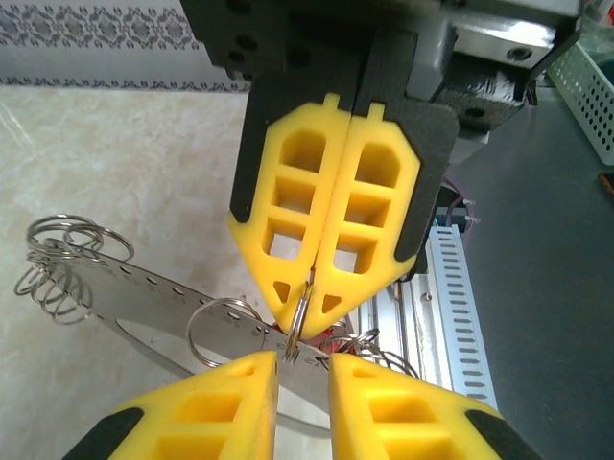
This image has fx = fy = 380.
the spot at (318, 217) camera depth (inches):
3.9
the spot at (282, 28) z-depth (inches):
3.9
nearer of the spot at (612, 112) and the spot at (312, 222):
spot at (312, 222)
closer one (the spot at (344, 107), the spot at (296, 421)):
spot at (344, 107)
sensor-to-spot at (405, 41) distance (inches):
3.5
